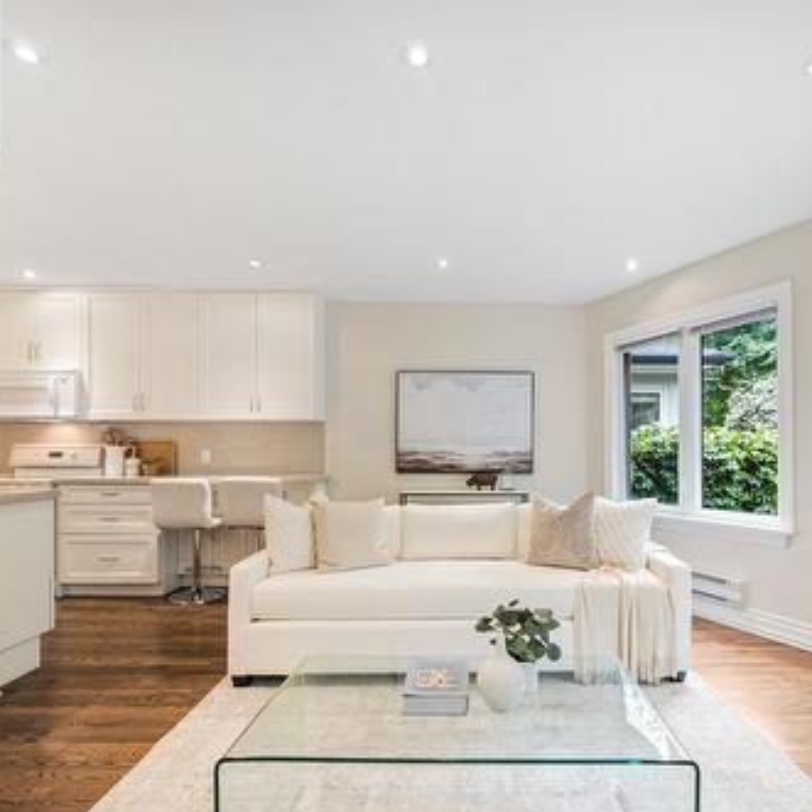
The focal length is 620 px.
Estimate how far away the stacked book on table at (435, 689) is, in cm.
194.5
